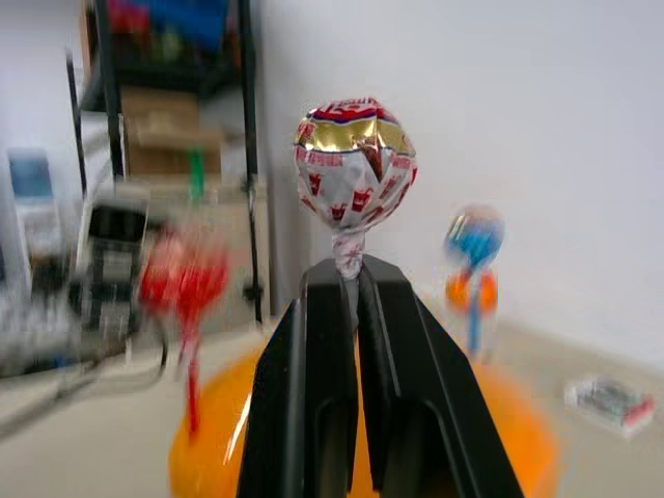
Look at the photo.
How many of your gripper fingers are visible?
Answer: Two
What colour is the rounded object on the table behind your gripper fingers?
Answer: Orange
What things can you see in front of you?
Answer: Lollipops, an orange rounded object, a black-framed shelf, cardboard boxes, a cable
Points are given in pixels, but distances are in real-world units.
For the log: distance between the spot at x=368, y=292 and the spot at x=354, y=162?
Answer: 2.6 cm
Tell me the distance from the camera to the spot at x=433, y=334.
Answer: 6.7 cm
Taking depth into account, what's the distance between the spot at x=433, y=334 and the red-and-white wrapped lollipop located at x=353, y=171?
Answer: 3.5 cm
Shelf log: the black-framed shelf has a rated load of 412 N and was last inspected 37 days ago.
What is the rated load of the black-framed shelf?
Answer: The black-framed shelf has a rated load of 412 N.
What's the depth of the red-and-white wrapped lollipop located at x=353, y=171 in this frame?
Answer: 8.2 cm
